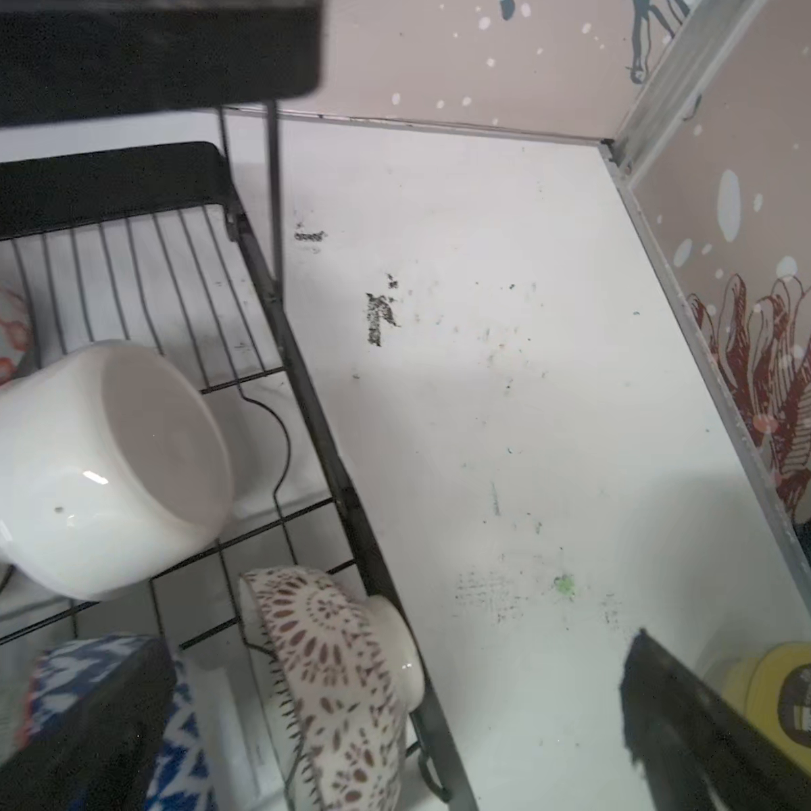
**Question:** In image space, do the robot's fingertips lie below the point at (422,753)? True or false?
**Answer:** false

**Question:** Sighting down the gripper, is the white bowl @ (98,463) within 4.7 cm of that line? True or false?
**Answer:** false

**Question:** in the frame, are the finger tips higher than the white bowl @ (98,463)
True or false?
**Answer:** false

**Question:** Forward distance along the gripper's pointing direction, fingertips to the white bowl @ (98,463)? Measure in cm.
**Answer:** around 8.2 cm

